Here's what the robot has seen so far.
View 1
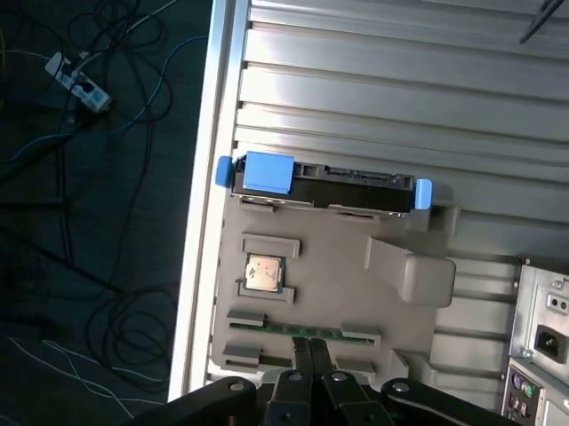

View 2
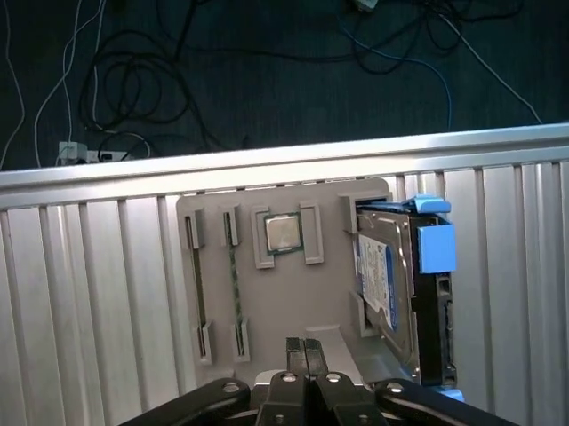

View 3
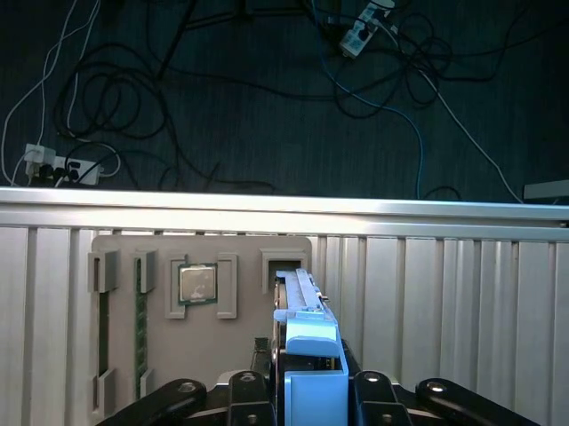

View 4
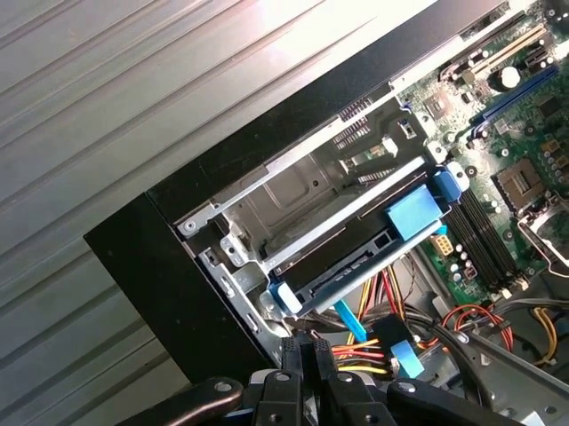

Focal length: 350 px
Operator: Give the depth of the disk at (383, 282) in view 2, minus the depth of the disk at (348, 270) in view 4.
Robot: 2.3 inches
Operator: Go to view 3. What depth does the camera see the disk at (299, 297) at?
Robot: 6.9 inches
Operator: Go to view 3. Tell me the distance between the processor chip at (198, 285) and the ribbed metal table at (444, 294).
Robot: 9.6 inches
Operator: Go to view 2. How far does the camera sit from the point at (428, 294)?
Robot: 7.8 inches
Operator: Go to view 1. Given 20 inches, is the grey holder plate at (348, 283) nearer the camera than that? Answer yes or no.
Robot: Yes
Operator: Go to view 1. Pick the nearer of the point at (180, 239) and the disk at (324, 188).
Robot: The disk at (324, 188)
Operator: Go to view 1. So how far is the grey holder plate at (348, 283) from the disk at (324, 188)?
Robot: 7.0 inches
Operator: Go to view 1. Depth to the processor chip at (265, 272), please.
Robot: 13.4 inches
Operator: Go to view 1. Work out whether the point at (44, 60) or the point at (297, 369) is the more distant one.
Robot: The point at (44, 60)
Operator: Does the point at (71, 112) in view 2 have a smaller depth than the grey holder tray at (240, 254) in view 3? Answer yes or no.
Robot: No
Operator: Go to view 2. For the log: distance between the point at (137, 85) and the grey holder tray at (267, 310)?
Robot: 43.2 inches
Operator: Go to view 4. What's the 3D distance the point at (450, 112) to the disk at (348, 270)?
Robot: 9.1 inches
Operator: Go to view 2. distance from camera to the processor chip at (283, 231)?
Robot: 13.2 inches
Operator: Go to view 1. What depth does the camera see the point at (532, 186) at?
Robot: 13.7 inches
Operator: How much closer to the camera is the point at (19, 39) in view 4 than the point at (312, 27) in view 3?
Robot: 34.6 inches
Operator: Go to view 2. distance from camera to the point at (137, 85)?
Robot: 46.3 inches
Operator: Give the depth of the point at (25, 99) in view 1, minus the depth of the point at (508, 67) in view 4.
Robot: 32.6 inches
